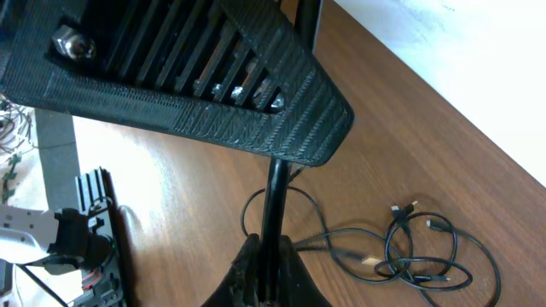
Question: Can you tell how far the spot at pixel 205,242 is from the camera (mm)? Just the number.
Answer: 532

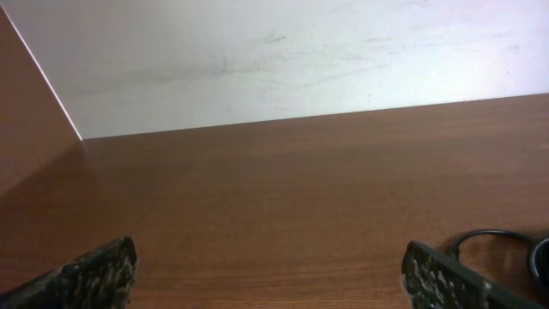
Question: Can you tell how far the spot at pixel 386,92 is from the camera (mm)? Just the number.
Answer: 587

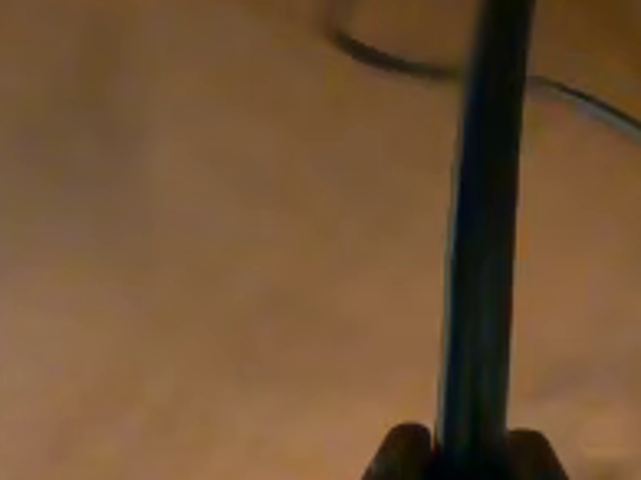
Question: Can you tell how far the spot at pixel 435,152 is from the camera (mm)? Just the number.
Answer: 418

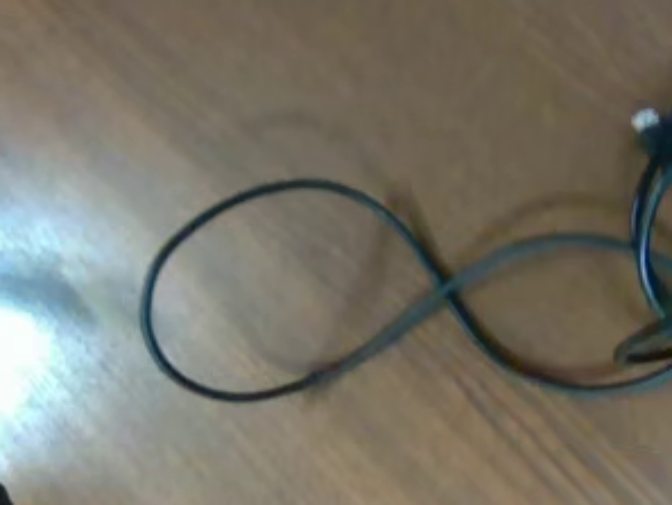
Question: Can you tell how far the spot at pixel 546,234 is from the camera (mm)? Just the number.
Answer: 386

